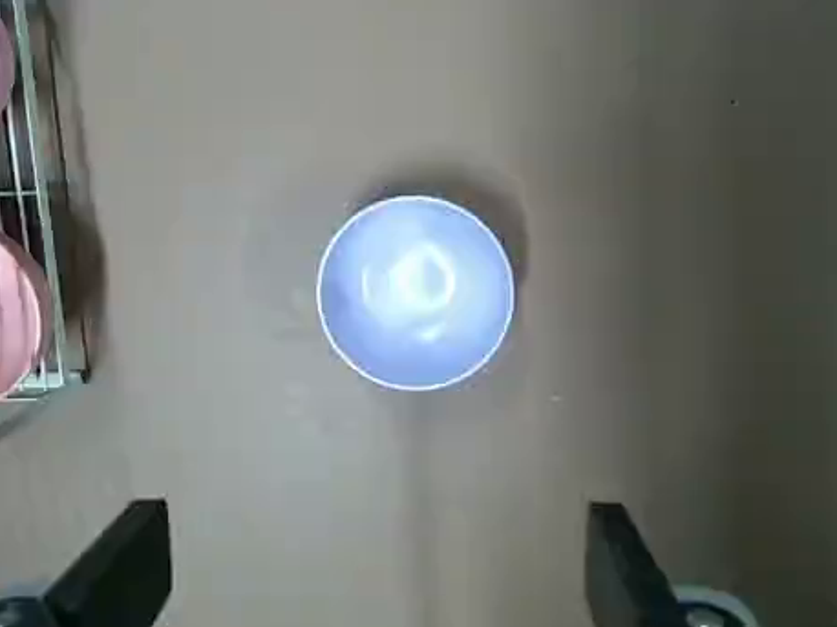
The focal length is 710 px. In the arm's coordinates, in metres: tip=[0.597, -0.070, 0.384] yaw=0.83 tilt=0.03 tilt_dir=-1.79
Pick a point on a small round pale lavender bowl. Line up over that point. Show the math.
Small round pale lavender bowl: at (417, 293)
Spot straight below the gripper: (428, 284)
Error right in the picture ≈ -0.009 m
Error up in the picture ≈ -0.007 m
Picture right, in the arm's axes = (cos(yaw), sin(yaw)) = (cos(0.83), sin(0.83)) = (0.675, 0.738)
Picture up, in the arm's axes = (-sin(yaw), cos(yaw)) = (-0.738, 0.675)
Move = error right × picture right + error up × picture up = -0.009 × (0.675, 0.738) + (-0.007) × (-0.738, 0.675) = (-0.001, -0.011) m
Target = tip + move = (0.597, -0.070) + (-0.001, -0.011) = (0.596, -0.081) m
Distance to move = √((-0.001)² + (-0.011)²) = 0.011 m
Lined up before the move (within 0.02 m)? 0.011 < 0.02, so yes
